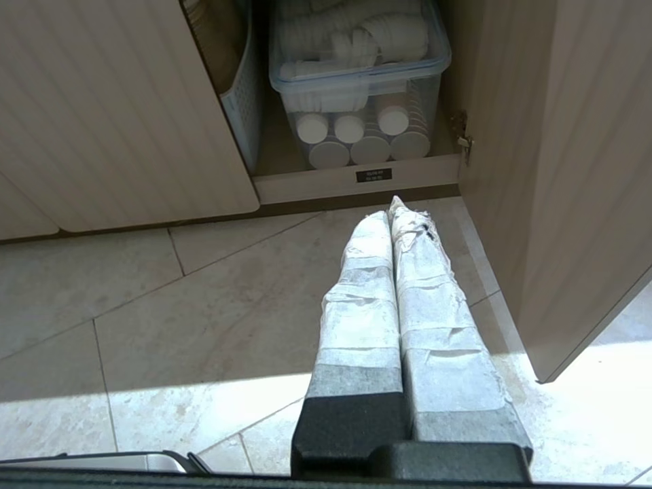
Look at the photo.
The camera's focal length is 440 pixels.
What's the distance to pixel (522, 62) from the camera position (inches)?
20.0 inches.
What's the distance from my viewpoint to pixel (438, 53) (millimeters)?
725 millimeters.
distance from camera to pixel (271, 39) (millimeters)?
811 millimeters.
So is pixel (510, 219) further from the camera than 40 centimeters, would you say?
Yes.
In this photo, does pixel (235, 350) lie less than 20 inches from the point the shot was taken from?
No.
